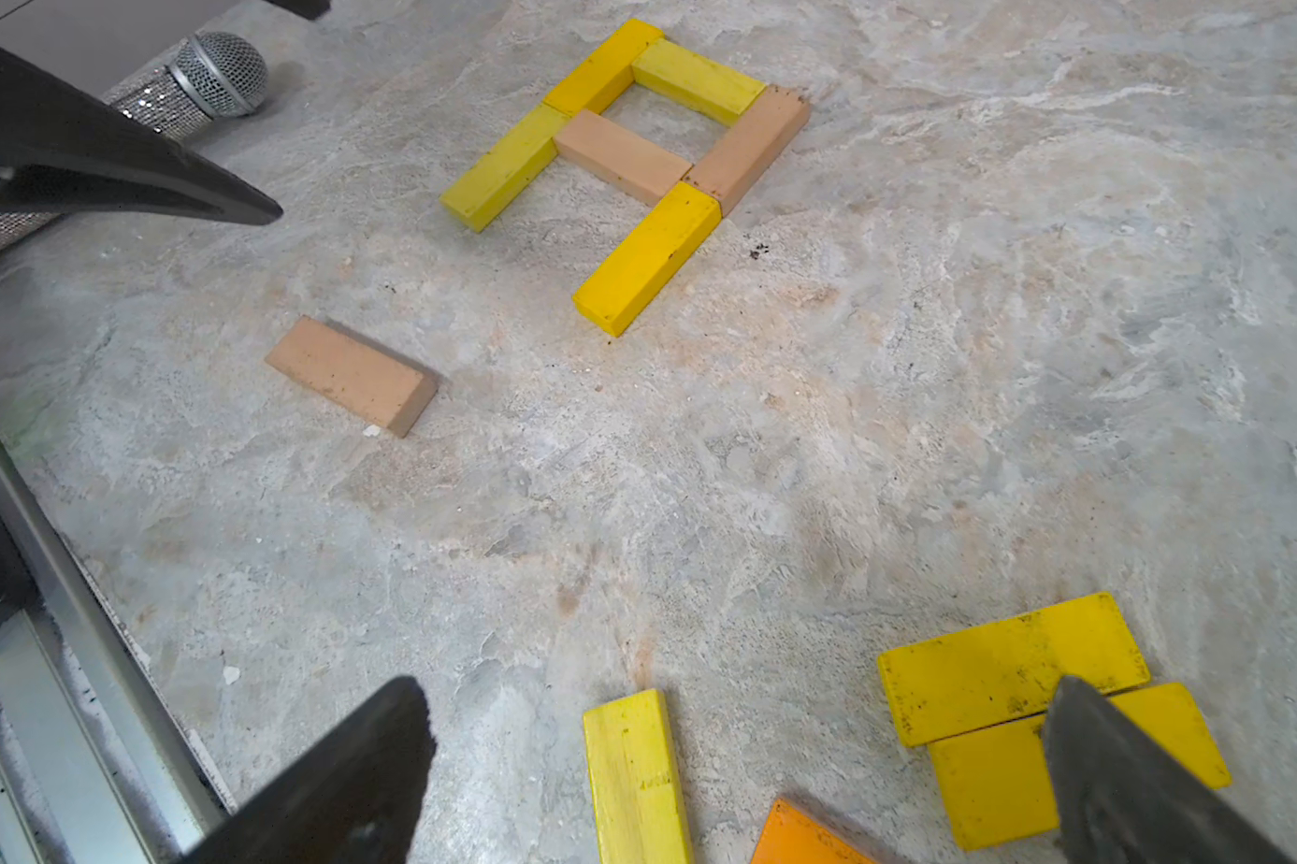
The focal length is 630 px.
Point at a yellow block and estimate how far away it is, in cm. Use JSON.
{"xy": [968, 680], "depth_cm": 22.7}
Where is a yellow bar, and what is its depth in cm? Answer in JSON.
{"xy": [643, 836], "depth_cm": 22.0}
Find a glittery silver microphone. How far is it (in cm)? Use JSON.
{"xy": [207, 84], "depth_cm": 41.9}
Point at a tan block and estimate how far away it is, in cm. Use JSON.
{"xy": [351, 372], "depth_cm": 32.2}
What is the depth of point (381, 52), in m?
0.477
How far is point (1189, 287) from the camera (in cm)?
30.7
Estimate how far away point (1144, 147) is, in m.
0.350
